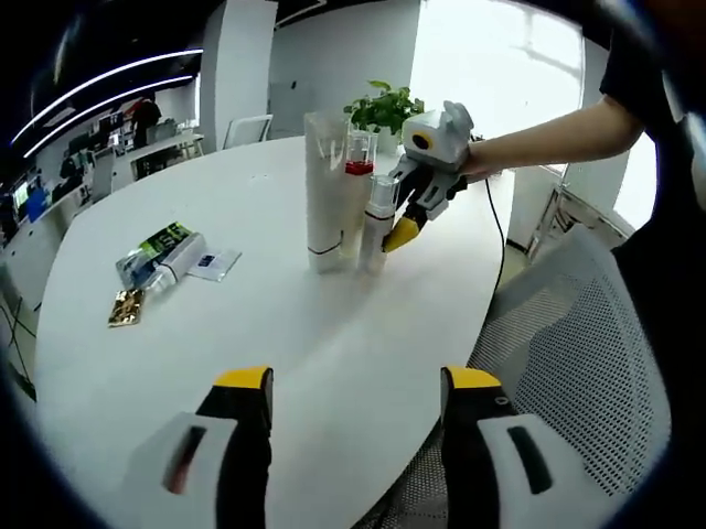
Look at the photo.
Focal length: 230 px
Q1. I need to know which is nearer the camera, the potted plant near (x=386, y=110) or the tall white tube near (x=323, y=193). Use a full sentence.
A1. Between the potted plant near (x=386, y=110) and the tall white tube near (x=323, y=193), the lens is nearest to the tall white tube.

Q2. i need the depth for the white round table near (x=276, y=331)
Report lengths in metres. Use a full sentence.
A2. Measured from the camera, the white round table near (x=276, y=331) is 0.218 m away.

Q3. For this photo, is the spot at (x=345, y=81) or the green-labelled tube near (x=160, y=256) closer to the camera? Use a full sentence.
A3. In the depth comparison of the spot at (x=345, y=81) and the green-labelled tube near (x=160, y=256), the closer one is the green-labelled tube near (x=160, y=256).

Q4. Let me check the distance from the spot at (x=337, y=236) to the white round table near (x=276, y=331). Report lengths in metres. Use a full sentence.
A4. The Euclidean distance from the spot at (x=337, y=236) to the white round table near (x=276, y=331) measures 0.130 m.

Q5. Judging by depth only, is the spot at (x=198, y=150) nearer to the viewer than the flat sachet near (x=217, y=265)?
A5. no

